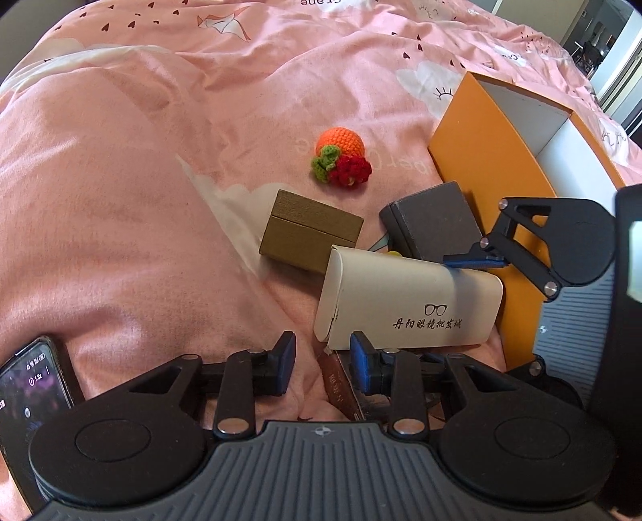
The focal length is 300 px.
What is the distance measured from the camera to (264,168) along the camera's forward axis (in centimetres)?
25.1

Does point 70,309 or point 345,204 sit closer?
point 70,309

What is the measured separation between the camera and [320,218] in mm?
192

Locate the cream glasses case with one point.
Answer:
[405,299]

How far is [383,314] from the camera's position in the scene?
0.179 metres

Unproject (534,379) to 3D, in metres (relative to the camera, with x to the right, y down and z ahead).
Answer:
(0.104, 0.054, 0.112)

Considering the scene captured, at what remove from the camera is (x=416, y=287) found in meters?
0.184

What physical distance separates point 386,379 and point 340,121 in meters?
0.269

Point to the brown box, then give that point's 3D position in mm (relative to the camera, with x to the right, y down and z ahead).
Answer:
(311,231), at (-7, -24, 190)

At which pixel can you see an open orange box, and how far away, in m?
(486, 168), 0.231 m

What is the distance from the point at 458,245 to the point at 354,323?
0.403ft

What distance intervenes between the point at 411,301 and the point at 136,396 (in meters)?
0.162

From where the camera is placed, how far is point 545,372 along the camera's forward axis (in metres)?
0.108

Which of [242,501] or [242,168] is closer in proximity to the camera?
[242,501]

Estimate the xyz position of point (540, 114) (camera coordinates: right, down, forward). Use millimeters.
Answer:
(282, -200, 271)

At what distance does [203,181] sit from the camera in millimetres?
224

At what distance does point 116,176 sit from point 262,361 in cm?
11.6

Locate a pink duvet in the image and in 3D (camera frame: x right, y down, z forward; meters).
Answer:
(169, 192), at (-0.085, -0.042, 0.147)

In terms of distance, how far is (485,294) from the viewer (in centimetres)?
20.7

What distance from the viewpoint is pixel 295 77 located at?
298 millimetres

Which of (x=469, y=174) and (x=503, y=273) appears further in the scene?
(x=469, y=174)
